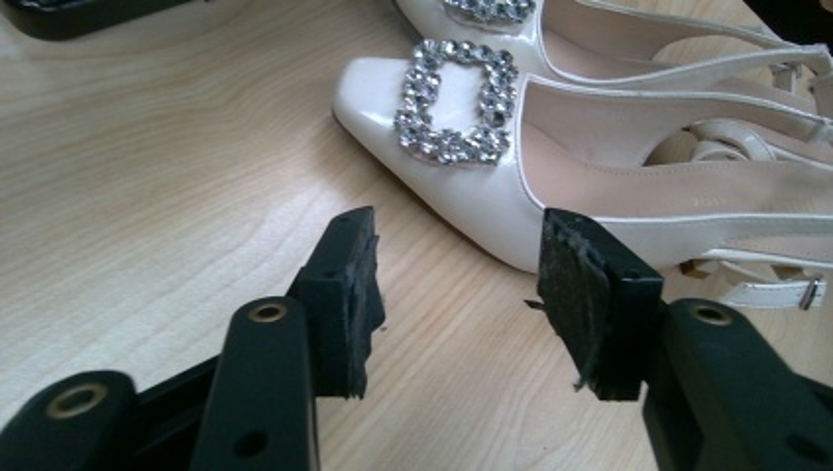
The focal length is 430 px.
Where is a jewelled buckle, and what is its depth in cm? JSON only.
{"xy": [441, 146], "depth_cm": 15.1}
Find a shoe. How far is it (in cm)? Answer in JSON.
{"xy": [588, 44], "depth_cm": 24.6}
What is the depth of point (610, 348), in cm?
7.7
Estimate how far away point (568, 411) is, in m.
0.172
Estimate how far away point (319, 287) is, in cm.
7.3
